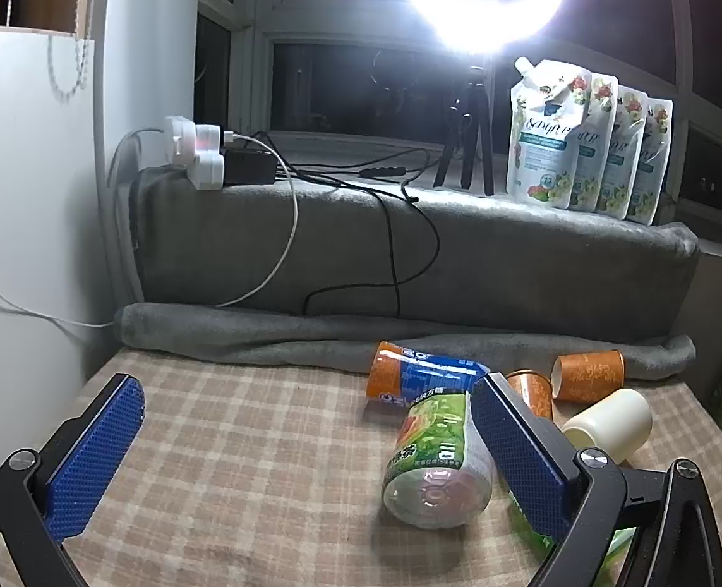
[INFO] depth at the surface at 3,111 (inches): 8.4
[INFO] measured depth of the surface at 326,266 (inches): 17.6
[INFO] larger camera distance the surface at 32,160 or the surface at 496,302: surface at 496,302
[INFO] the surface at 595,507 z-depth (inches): 2.2
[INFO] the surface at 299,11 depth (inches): 35.6
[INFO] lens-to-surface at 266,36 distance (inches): 37.2
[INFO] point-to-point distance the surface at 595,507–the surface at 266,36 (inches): 48.5
